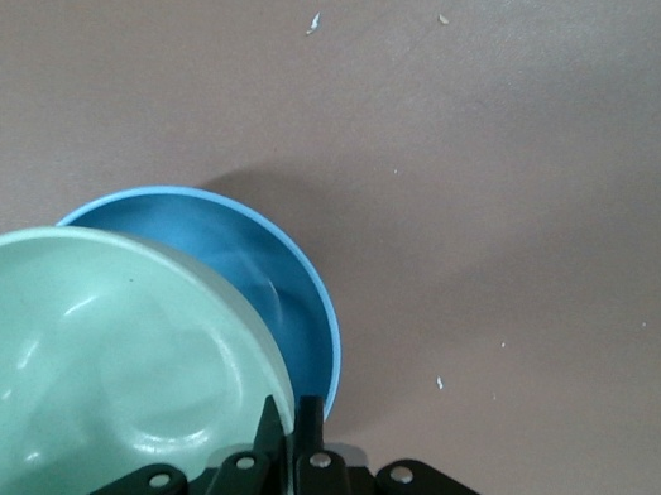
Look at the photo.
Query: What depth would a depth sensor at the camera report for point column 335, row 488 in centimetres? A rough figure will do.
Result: 10
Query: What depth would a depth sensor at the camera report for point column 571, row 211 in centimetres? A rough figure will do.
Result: 24
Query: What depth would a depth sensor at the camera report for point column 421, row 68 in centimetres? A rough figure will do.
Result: 23
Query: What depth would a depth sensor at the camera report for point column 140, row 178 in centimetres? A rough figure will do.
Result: 24
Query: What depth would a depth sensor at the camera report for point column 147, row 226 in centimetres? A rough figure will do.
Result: 21
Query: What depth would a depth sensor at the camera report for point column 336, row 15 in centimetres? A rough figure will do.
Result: 22
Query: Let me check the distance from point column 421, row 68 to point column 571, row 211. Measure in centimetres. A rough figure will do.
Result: 10
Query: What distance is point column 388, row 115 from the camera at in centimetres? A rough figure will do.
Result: 23
